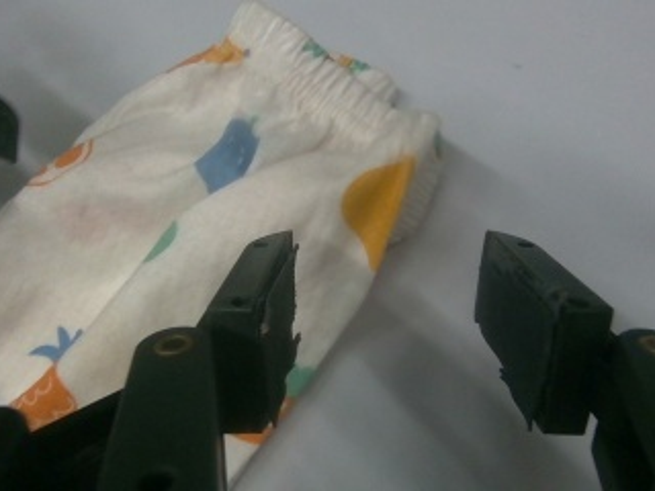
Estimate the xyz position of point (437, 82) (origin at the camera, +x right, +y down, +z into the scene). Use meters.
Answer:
(0.041, -0.060, 0.163)

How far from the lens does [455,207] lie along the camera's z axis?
0.142 m

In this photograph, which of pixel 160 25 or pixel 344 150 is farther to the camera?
pixel 160 25

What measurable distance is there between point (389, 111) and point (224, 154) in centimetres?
5.3

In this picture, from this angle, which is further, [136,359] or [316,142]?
[316,142]

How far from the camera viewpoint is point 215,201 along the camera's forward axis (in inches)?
4.79

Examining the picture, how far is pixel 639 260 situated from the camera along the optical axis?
12.3cm

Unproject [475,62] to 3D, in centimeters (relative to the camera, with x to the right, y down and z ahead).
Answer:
(5.5, -6.8, 16.3)

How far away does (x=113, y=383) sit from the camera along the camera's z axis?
111mm

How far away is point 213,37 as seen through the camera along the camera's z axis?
0.200m

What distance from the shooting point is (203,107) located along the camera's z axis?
154 mm

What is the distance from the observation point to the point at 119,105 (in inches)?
6.44

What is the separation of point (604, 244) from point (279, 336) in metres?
0.103

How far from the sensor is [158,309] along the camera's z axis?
119 millimetres

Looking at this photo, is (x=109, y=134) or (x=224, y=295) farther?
(x=109, y=134)

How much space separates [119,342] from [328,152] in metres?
0.078

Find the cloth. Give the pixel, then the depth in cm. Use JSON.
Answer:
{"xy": [164, 205], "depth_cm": 13.8}

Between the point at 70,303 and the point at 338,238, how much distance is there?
0.293ft
